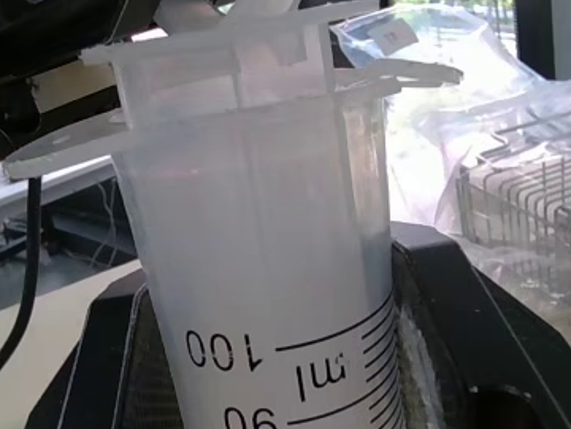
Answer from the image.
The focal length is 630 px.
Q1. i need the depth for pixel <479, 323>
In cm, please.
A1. 7 cm.

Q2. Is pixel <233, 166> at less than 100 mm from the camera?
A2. Yes.

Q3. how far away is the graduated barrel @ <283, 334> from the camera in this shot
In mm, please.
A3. 74 mm.

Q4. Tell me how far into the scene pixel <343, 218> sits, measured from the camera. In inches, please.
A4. 3 in.

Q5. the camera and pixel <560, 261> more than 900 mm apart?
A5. No.

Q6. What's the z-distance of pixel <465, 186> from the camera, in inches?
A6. 19 in.

